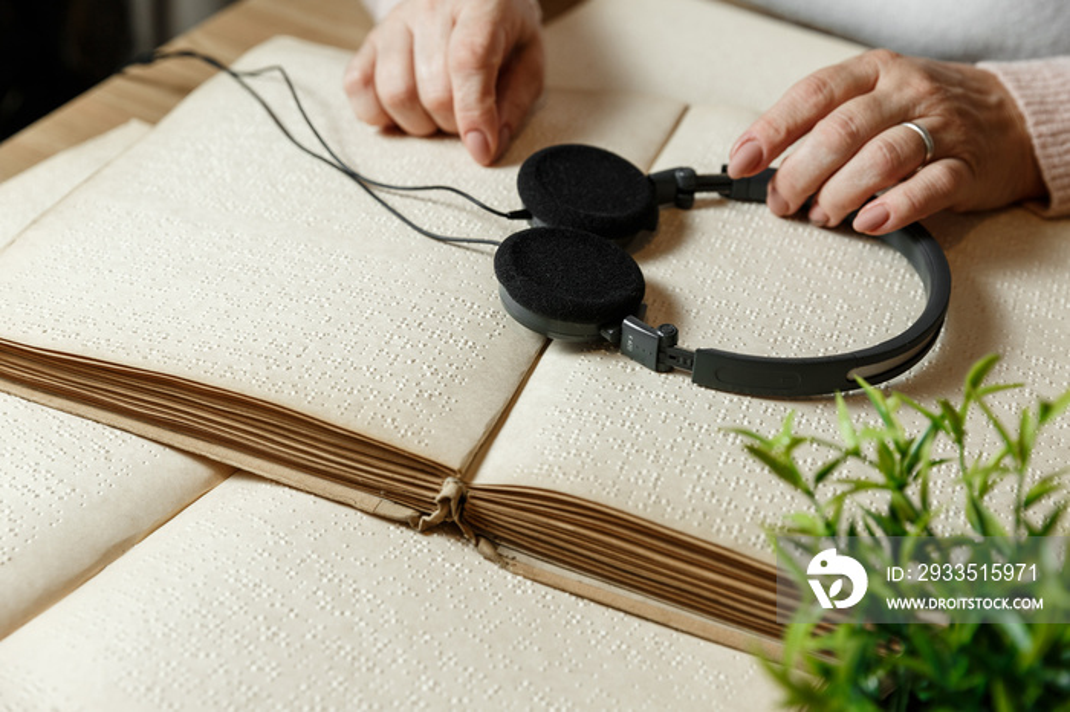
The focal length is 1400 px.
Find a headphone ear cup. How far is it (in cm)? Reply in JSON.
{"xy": [567, 281], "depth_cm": 53.1}
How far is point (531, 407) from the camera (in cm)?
50.8
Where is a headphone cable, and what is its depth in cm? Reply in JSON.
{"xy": [329, 150], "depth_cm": 61.3}
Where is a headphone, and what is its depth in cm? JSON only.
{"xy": [607, 277], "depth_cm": 53.4}
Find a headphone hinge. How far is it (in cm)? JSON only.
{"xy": [653, 346], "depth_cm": 51.3}
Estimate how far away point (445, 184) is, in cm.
60.3
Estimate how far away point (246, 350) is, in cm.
51.2
